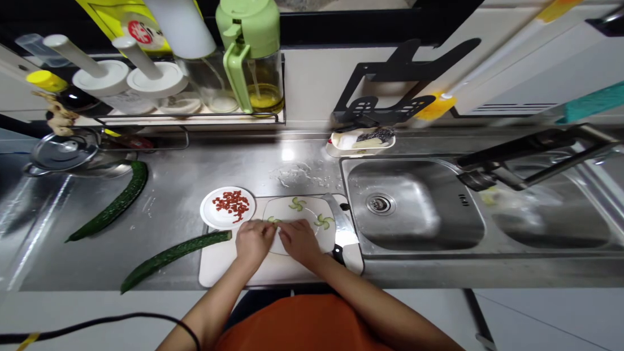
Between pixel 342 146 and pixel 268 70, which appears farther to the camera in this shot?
pixel 342 146

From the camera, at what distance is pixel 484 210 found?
2.105 feet

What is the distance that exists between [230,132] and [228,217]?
0.347 m

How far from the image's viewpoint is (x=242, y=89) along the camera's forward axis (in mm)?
189

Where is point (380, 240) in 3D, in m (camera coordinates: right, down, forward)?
(0.227, 0.294, 0.715)

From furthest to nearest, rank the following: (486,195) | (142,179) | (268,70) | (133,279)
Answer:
(486,195)
(142,179)
(133,279)
(268,70)

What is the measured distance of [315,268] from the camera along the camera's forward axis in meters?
0.382

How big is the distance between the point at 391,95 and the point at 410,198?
1.782 feet

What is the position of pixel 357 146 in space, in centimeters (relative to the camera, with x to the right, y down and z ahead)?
(12.8, -11.7, 55.3)

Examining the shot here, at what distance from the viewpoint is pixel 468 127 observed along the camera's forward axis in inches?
26.58

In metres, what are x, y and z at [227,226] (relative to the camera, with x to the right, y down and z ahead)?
(-0.220, 0.175, 0.453)

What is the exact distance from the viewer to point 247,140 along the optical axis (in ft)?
1.875

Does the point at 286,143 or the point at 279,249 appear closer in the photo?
the point at 279,249

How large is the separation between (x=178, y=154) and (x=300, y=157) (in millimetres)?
412

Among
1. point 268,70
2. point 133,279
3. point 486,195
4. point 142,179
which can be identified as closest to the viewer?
point 268,70

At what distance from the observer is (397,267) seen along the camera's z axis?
0.515 metres

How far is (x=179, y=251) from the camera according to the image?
400 millimetres

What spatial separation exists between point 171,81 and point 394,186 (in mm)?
820

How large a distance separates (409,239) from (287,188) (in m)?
0.503

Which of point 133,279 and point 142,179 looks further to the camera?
point 142,179

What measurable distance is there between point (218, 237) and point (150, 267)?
176mm

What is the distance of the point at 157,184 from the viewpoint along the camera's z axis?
0.483 meters

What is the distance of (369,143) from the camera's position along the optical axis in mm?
528
